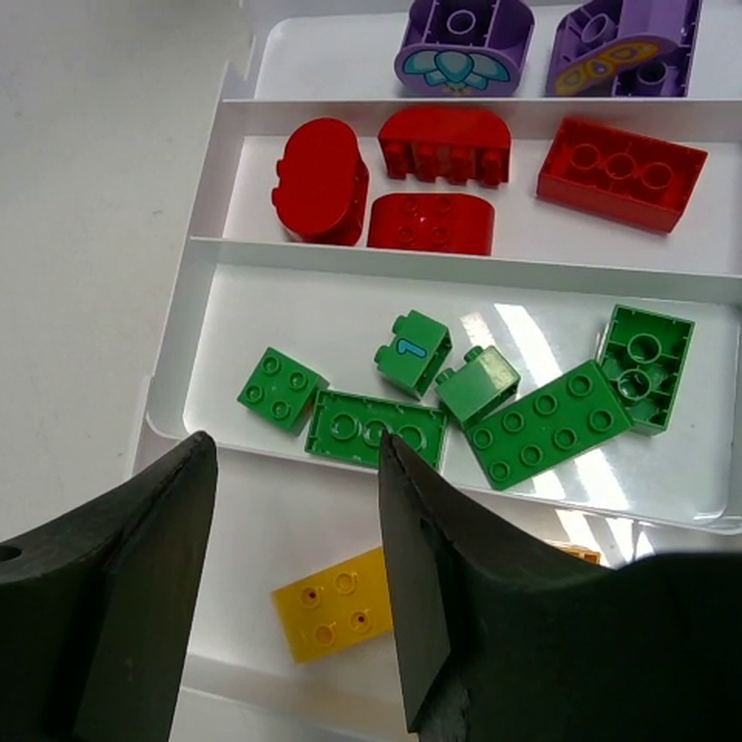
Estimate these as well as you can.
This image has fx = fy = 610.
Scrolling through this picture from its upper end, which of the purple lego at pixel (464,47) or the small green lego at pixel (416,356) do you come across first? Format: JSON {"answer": "the purple lego"}
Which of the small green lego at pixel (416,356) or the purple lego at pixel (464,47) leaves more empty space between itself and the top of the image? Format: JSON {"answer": "the small green lego"}
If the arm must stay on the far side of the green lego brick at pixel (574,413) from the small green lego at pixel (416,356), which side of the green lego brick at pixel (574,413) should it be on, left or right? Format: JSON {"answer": "right"}
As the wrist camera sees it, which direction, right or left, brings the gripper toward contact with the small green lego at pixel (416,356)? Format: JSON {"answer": "right"}
